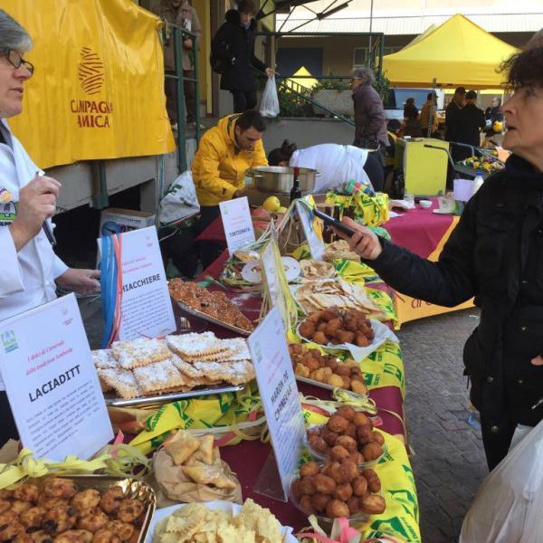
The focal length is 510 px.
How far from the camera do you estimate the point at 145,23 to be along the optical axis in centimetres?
507

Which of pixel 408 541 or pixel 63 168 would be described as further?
pixel 63 168

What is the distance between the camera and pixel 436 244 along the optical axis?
4785mm

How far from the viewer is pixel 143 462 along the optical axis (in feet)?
3.98

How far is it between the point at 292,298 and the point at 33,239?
1.10m

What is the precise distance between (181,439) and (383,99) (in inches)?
486

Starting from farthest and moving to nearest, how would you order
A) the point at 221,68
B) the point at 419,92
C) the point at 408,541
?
the point at 419,92, the point at 221,68, the point at 408,541

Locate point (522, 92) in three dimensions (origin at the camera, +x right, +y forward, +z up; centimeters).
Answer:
(80, 161, 57)

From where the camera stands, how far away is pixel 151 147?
5.35 metres

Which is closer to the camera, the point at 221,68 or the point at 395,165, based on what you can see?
the point at 221,68

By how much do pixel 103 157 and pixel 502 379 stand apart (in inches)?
145

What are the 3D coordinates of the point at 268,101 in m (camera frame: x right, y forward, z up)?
(-0.06, 9.70, 3.25)

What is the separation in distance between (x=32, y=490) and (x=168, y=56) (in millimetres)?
7055

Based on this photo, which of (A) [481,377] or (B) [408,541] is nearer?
(B) [408,541]

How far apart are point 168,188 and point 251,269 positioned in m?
4.07

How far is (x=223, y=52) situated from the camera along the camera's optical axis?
7.57 metres

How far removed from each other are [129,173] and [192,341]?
4.06m

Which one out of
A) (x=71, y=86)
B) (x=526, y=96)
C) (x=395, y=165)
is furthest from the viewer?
(x=395, y=165)

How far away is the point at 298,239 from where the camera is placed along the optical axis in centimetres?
324

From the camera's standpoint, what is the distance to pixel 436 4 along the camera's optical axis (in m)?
23.3

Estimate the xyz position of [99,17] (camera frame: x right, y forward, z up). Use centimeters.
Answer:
(-139, 410, 205)

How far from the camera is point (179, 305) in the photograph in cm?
220

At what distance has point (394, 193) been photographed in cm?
927
